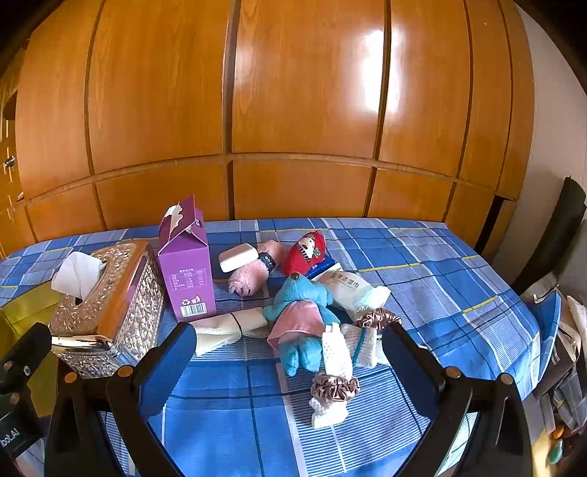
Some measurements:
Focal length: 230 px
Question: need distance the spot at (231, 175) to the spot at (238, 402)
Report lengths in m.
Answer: around 0.475 meters

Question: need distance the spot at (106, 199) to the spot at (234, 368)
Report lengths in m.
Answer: around 0.553 meters

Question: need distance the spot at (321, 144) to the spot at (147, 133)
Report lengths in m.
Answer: around 0.426 meters

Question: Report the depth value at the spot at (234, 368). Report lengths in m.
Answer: around 0.236 meters

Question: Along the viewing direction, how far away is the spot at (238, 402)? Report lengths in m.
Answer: around 0.199 meters

